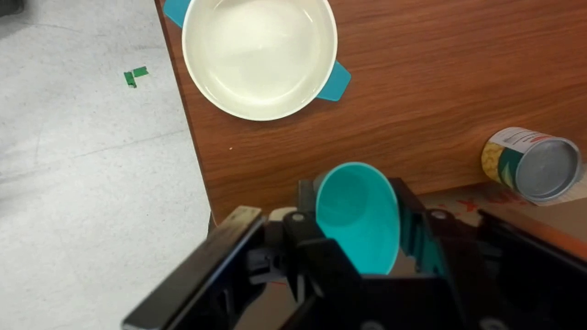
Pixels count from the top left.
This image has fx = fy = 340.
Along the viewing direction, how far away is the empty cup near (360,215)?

I'd say 18.4 centimetres.

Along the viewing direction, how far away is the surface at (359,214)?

I'd say 18.4 centimetres.

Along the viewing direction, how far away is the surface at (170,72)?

I'd say 102.4 centimetres.

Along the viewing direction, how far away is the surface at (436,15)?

I'd say 33.1 centimetres.

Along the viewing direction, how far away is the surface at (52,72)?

I'd say 99.8 centimetres.

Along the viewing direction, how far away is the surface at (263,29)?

I'd say 32.0 centimetres.

